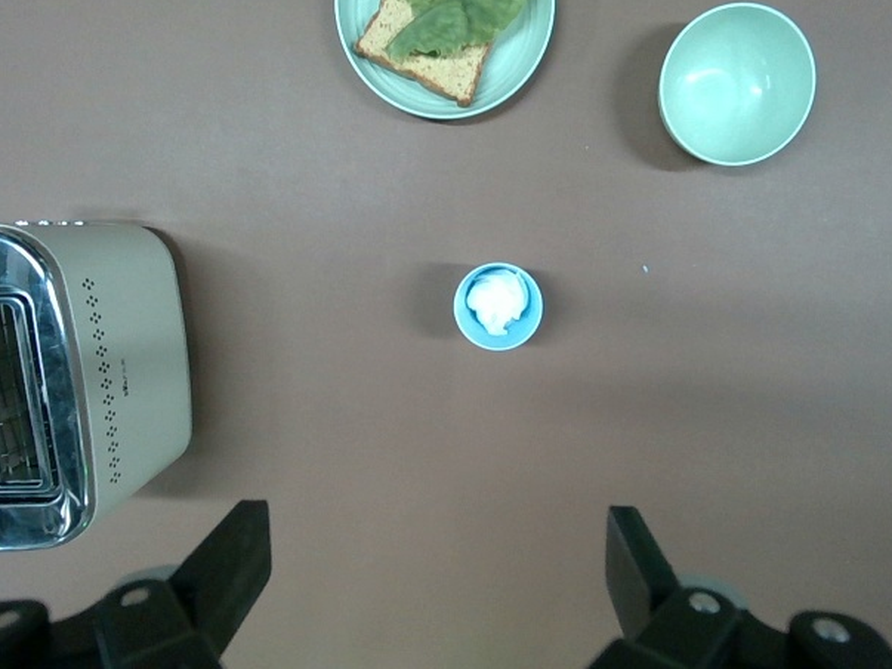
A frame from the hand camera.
> Sideways adjustment for the toaster? In cm, please.
28 to the left
> How far past the fingertips, in the pointing direction, is the toaster? In cm, please. Digits only.
27
